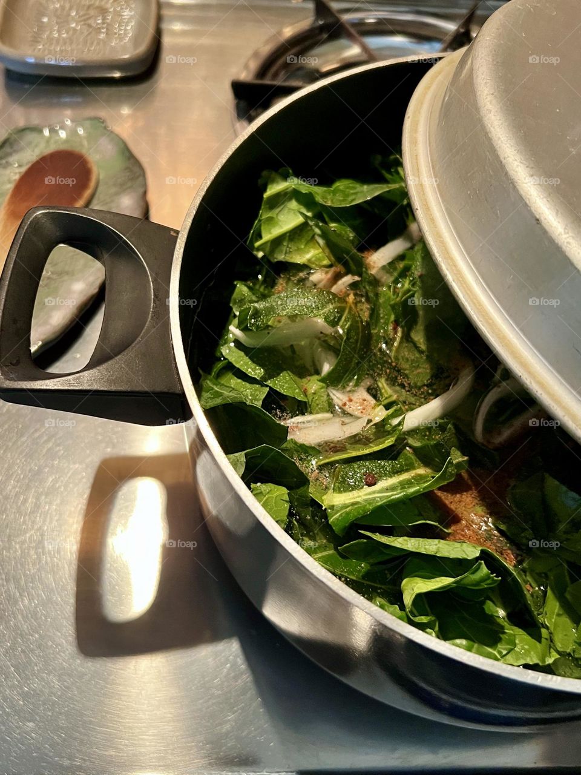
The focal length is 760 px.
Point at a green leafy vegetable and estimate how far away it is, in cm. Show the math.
Position in the image: (384, 487)
Edge pixels: (323, 504), (464, 459)
Apparent size = sqrt((464 - 323)^2 + (504 - 459)^2) = 148 px
Real size ≈ 7.1 cm
Distance = focal length * real size / apparent size = 760 * 7.1 / 148 = 36.5 cm
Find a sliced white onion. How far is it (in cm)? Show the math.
Position in the image: (282, 333)
Edge pixels: (232, 335), (333, 329)
Apparent size = sqrt((333 - 232)^2 + (335 - 329)^2) = 101 px
Real size ≈ 5.4 cm
Distance = focal length * real size / apparent size = 760 * 5.4 / 101 = 40.6 cm
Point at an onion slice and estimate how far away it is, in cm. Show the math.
Position in the image: (440, 402)
Edge pixels: (403, 430), (473, 378)
Apparent size = sqrt((473 - 403)^2 + (430 - 378)^2) = 87 px
Real size ≈ 4.6 cm
Distance = focal length * real size / apparent size = 760 * 4.6 / 87 = 40.2 cm
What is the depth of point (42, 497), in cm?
42.4
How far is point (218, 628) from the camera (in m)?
0.392
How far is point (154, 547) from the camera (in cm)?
41.0
